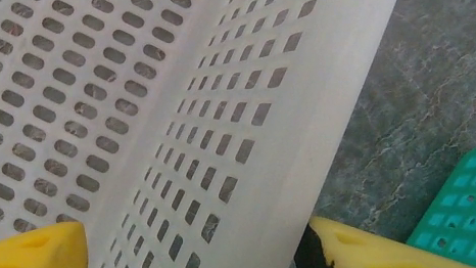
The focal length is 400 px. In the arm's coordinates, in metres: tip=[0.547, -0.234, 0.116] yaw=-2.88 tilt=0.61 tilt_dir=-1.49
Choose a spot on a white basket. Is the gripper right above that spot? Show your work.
White basket: at (122, 38)
Where the gripper would land: (181, 227)
Error right in the image: about -0.020 m
Error up in the image: about 0.073 m
Image right, in the arm's axes = (cos(yaw), sin(yaw)) = (cos(-2.88), sin(-2.88)) = (-0.966, -0.259)
Image up, in the arm's axes = (-sin(yaw), cos(yaw)) = (0.259, -0.966)
Move = error right * image right + error up * image up = -0.020 * (-0.966, -0.259) + 0.073 * (0.259, -0.966) = (0.038, -0.065) m
Goal = tip + move = (0.547, -0.234) + (0.038, -0.065) = (0.585, -0.299) m
Length of the move = sqrt(0.038^2 + (-0.065)^2) = 0.075 m
Lined up (within 0.02 m)? 0.075 >= 0.02, so no
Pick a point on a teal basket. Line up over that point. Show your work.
Teal basket: at (467, 224)
Where the gripper would land: (181, 227)
Error right in the image: about 0.116 m
Error up in the image: about -0.010 m
Image right, in the arm's axes = (cos(yaw), sin(yaw)) = (cos(-2.88), sin(-2.88)) = (-0.966, -0.259)
Image up, in the arm's axes = (-sin(yaw), cos(yaw)) = (0.259, -0.966)
Move = error right * image right + error up * image up = 0.116 * (-0.966, -0.259) + (-0.010) * (0.259, -0.966) = (-0.115, -0.020) m
Goal = tip + move = (0.547, -0.234) + (-0.115, -0.020) = (0.432, -0.254) m
Length of the move = sqrt((-0.115)^2 + (-0.020)^2) = 0.117 m
Lined up before moving (within 0.02 m)? 0.117 >= 0.02, so no
